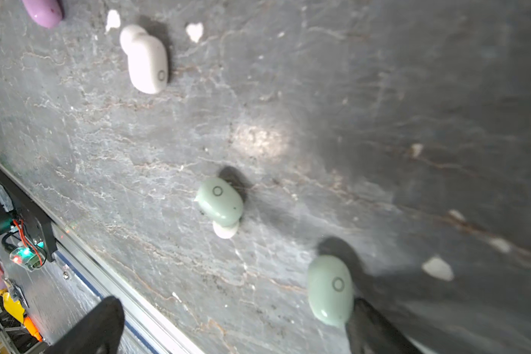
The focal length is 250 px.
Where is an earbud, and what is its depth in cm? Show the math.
Pixel: (143, 49)
Edge pixels: (128, 63), (166, 52)
Size in pixels = √((166 - 128)² + (63 - 52)²) = 40 px
Physical size ≈ 1.6 cm
Depth = focal length · physical size / size in pixels = 250 · 1.6 / 40 = 10.0 cm
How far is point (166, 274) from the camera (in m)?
0.179
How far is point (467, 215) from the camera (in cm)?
7.0
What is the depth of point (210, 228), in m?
0.135
